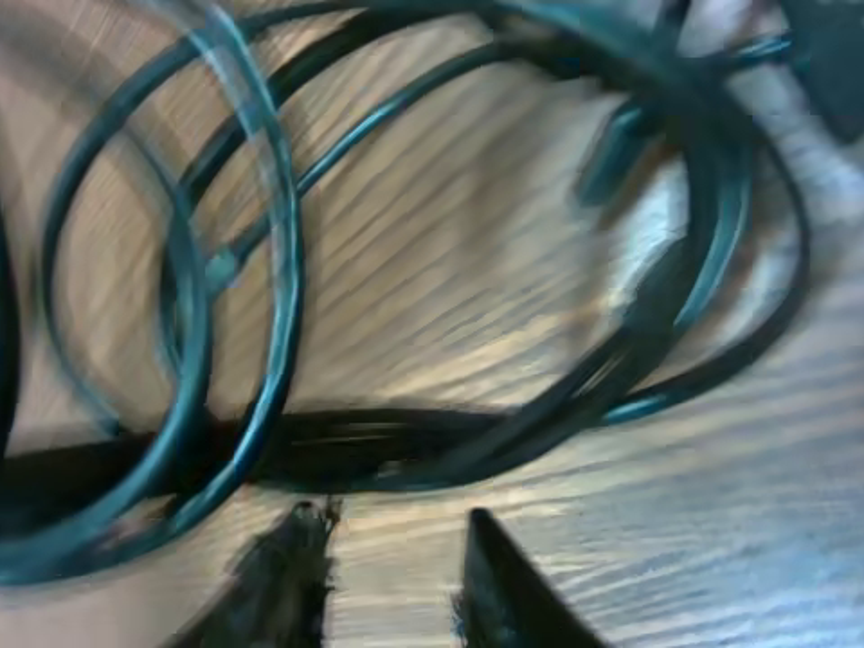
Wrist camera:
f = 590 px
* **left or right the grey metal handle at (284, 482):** grey metal handle not found
